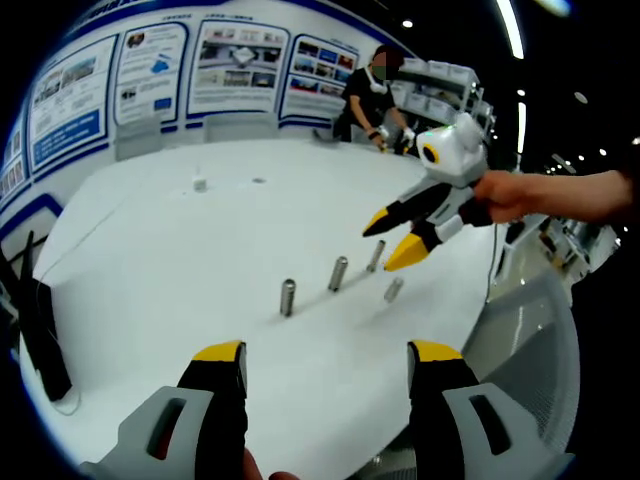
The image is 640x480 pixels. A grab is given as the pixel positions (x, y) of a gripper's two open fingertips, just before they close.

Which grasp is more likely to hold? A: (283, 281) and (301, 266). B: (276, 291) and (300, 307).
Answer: B

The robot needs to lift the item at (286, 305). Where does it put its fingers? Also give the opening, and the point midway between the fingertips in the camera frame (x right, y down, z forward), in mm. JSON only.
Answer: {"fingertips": [[271, 298], [301, 302]], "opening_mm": 35, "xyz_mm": [-42, 64, 235]}

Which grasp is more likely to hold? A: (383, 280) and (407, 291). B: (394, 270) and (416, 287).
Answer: A

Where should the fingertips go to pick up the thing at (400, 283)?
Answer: [[387, 278], [405, 295]]

